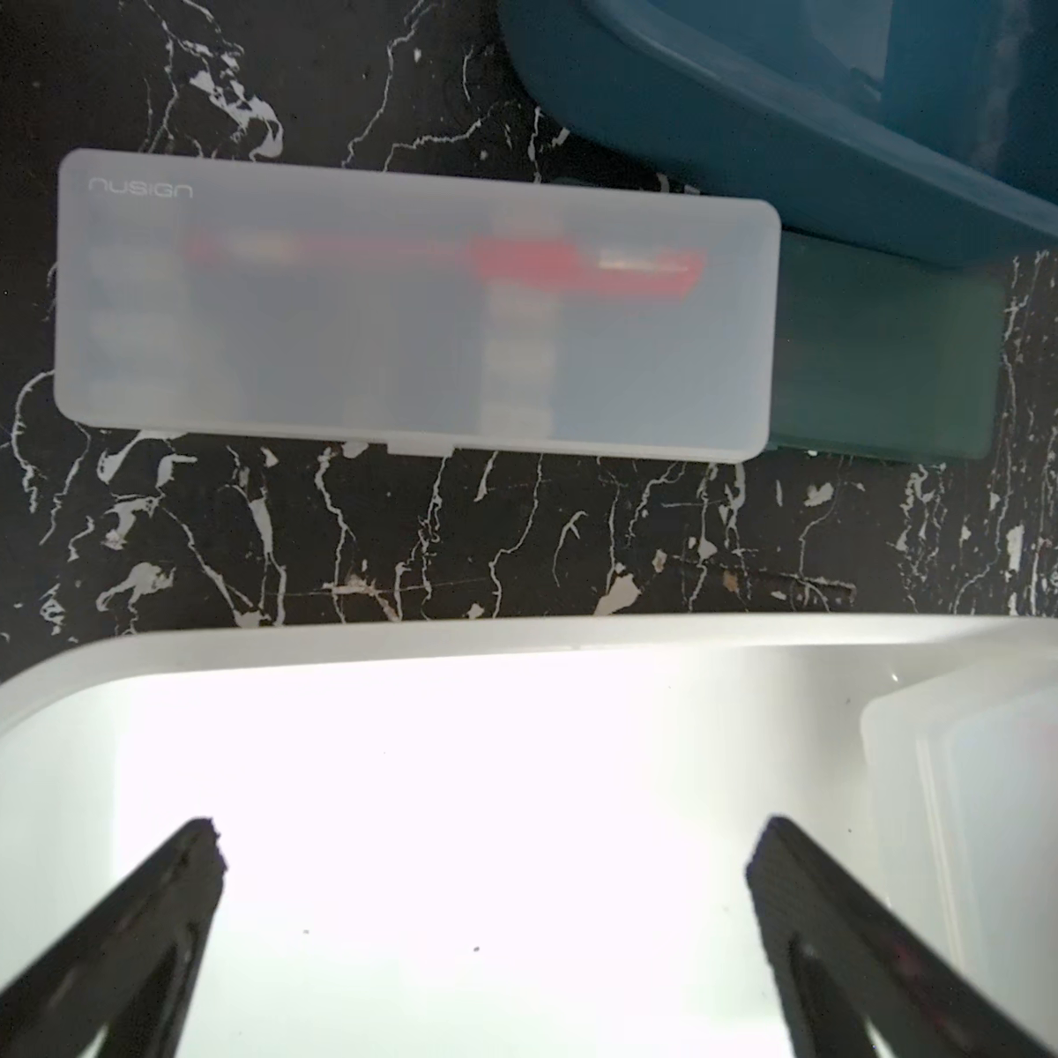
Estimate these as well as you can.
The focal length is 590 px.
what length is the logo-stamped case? 192 millimetres end to end.
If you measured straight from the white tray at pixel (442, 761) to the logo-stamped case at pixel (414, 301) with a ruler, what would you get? My estimate is 139 millimetres.
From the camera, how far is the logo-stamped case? The logo-stamped case sits about 163 millimetres away.
